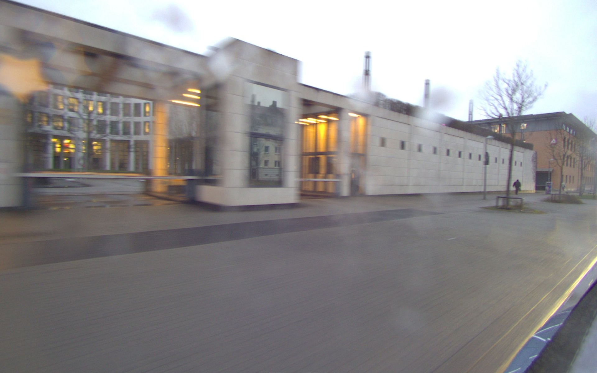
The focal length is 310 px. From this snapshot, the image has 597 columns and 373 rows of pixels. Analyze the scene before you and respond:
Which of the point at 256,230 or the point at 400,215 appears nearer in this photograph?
the point at 256,230

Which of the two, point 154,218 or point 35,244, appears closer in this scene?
point 35,244

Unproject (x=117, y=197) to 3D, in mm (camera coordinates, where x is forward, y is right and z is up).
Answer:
(14028, -8033, -653)

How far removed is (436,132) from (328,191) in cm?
1058

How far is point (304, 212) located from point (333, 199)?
540 cm

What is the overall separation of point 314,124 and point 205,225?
54.0ft

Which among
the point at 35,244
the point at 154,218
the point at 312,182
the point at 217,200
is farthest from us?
the point at 312,182

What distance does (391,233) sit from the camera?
24.9 feet

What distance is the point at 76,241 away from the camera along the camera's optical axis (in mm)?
5657

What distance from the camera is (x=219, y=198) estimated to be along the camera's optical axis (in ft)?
35.6

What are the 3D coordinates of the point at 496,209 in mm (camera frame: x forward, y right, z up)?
(14610, 9557, -1215)

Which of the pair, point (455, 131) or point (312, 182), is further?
point (455, 131)

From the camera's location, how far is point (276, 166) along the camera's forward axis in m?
11.6

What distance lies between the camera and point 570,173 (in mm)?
60605

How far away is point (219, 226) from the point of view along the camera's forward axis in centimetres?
744

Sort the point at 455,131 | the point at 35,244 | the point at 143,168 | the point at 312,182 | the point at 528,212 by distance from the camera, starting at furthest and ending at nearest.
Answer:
the point at 455,131 > the point at 312,182 > the point at 143,168 > the point at 528,212 > the point at 35,244

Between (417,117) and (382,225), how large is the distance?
16195mm

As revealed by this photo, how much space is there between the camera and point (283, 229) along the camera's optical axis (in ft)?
24.4

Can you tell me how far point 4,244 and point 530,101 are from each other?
19.6 metres

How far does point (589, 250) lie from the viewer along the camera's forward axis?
6.81 m

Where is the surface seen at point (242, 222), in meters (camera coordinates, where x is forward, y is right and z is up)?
(8.15, -1.36, -1.01)

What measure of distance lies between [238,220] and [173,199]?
18.2 feet

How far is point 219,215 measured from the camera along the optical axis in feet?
29.9
